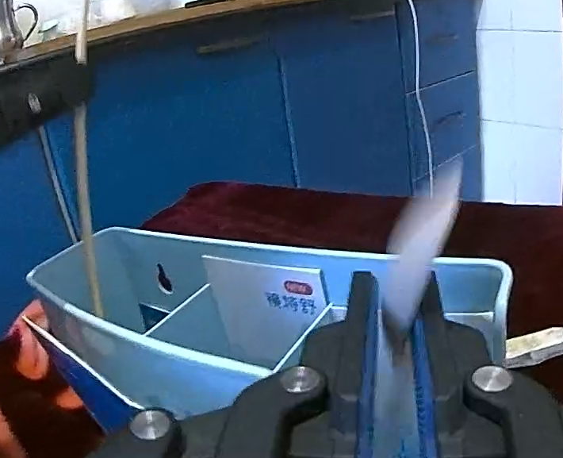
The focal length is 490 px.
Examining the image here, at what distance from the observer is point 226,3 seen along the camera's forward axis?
79.3cm

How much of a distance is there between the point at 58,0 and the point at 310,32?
655mm

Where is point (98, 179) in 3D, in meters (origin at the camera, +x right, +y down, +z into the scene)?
(-0.295, -0.069, 0.740)

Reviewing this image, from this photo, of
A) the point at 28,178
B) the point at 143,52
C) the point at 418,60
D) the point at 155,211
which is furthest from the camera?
the point at 418,60

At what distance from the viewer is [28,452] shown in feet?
0.782

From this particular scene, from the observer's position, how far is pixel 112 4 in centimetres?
93.5

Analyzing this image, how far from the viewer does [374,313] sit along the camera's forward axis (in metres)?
0.104

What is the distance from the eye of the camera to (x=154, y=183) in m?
0.804

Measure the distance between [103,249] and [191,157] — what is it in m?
0.619

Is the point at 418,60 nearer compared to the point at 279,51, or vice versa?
the point at 279,51

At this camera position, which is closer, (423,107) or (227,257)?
(227,257)

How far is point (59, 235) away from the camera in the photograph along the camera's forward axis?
72.0 cm

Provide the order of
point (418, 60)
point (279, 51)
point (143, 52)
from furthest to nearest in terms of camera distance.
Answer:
point (418, 60) > point (279, 51) > point (143, 52)

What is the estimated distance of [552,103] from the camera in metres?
1.232

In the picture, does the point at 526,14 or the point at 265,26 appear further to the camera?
the point at 526,14

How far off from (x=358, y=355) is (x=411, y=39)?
118.0 cm

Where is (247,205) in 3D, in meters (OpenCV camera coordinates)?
(-0.035, -0.023, 0.496)

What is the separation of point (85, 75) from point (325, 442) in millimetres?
186

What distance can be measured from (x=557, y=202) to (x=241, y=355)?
4.743 feet

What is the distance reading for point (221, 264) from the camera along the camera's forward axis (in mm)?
203

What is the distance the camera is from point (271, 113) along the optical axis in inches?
36.19

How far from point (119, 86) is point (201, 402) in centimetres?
68.6

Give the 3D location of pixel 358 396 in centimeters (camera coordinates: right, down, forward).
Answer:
(1.2, 2.9, 7.9)
